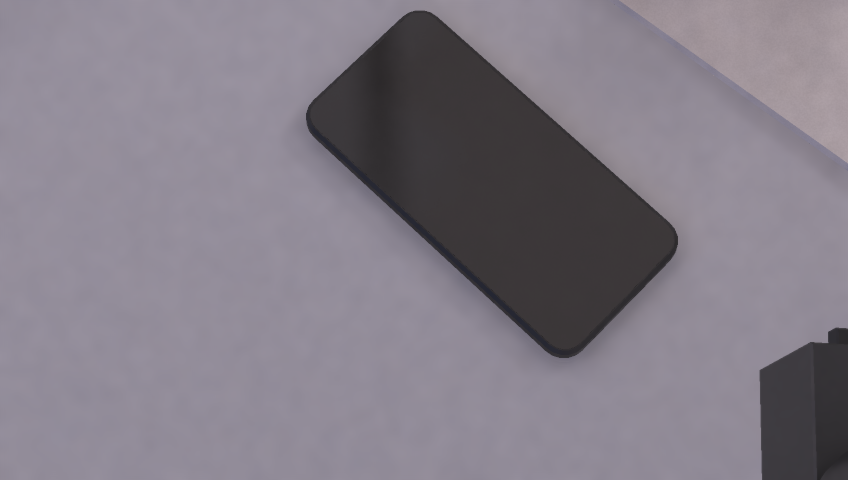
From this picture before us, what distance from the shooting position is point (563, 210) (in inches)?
31.50

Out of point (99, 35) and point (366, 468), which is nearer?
point (366, 468)

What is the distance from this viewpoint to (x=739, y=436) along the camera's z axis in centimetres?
77.9

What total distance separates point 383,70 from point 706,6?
0.142 meters

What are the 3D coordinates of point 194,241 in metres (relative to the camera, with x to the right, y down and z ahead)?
(-0.095, 0.001, 0.803)

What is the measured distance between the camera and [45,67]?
827 mm

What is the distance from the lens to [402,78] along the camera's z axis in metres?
0.818

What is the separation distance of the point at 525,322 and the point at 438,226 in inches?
2.13

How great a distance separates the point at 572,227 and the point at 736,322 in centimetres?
7.8

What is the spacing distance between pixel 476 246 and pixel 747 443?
0.445 feet

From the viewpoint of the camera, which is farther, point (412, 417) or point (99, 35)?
point (99, 35)

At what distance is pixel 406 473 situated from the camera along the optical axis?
773 millimetres

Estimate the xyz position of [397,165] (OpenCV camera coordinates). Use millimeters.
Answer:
(-11, -31, 806)

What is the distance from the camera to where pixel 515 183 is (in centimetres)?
80.4

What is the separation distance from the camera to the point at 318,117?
0.812 m

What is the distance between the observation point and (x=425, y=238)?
80.0 cm
